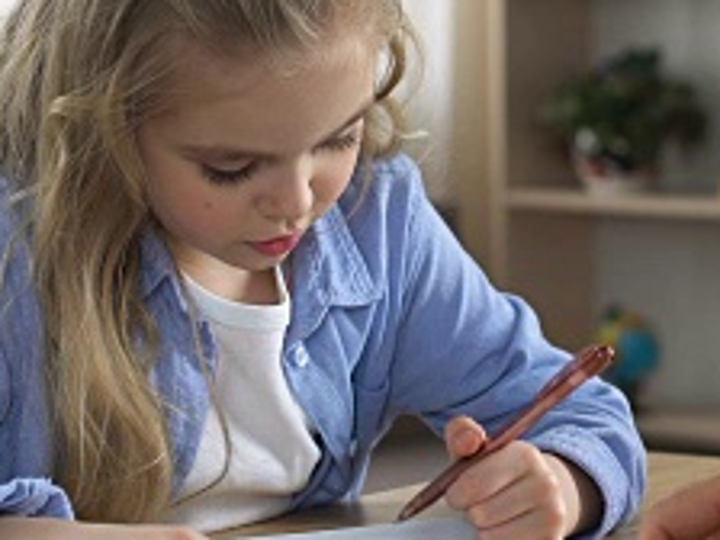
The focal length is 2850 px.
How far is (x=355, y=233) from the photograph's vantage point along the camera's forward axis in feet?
6.63

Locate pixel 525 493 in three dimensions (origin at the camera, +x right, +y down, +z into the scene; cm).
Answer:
(10, 13, 166)

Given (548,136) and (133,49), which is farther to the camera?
(548,136)

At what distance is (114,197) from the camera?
1833 mm

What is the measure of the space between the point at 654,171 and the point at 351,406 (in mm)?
3454

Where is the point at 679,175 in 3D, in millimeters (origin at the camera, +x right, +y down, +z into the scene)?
(619, -183, 5502)

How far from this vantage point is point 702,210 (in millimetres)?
5184

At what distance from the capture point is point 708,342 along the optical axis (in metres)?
5.58

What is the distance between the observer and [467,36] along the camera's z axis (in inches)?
218

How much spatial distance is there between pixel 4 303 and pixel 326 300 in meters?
0.27

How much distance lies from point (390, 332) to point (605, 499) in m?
0.31

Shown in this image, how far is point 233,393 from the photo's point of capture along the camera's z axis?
191 centimetres

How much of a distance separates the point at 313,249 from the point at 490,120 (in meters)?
3.55

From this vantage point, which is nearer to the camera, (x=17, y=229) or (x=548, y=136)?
(x=17, y=229)

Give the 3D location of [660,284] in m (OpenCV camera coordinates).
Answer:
(0.60, 0.03, 5.64)

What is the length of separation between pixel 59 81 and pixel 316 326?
254 millimetres

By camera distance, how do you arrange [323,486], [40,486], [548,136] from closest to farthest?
[40,486] → [323,486] → [548,136]

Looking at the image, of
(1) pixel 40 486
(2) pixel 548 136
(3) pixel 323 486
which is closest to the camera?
(1) pixel 40 486

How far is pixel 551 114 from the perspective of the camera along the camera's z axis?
5.43 m

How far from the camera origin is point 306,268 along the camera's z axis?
1966mm

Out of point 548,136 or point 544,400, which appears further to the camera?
point 548,136

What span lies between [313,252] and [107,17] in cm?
26

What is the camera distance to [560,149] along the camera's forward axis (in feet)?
18.4
